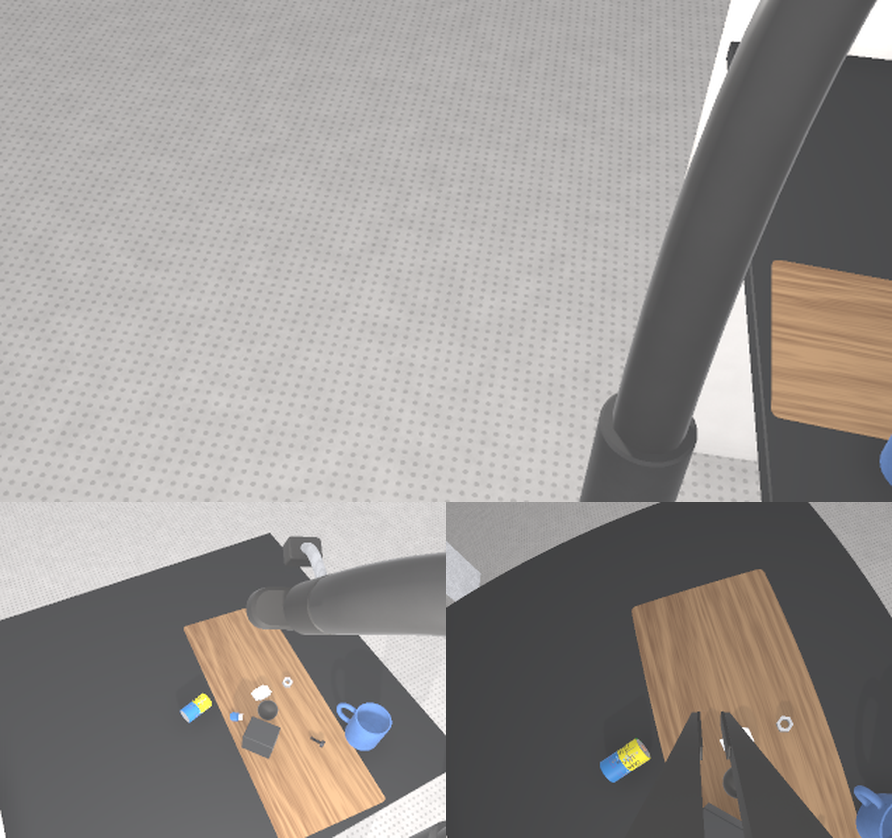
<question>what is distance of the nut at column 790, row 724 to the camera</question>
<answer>The nut at column 790, row 724 sits about 38.3cm away.</answer>
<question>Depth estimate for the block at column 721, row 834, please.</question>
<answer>It's roughly 31.6cm from the lens.</answer>
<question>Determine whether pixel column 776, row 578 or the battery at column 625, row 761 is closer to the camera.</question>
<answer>Going with the battery at column 625, row 761.</answer>
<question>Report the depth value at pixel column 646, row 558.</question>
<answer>Estimated at 52.8cm.</answer>
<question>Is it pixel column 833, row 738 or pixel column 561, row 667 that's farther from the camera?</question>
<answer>Pixel column 561, row 667 sits farther back.</answer>
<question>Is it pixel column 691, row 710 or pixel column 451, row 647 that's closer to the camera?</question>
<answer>Closer: pixel column 691, row 710</answer>
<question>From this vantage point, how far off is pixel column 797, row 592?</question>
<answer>Around 44.8cm.</answer>
